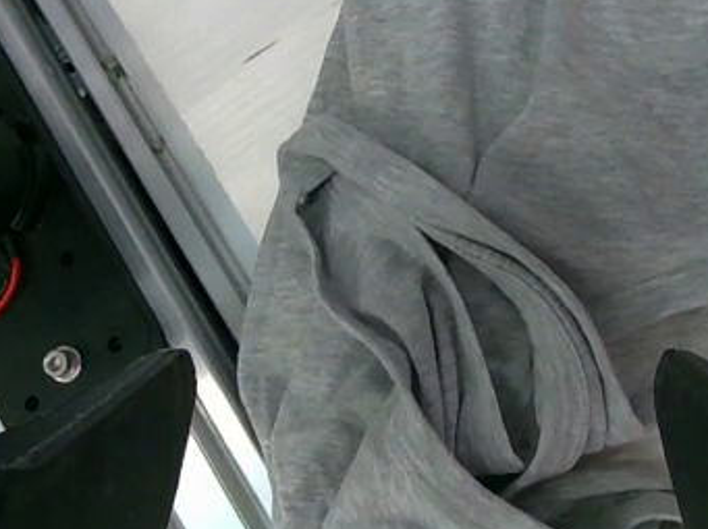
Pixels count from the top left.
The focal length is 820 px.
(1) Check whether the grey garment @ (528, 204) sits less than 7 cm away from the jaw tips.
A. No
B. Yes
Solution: A
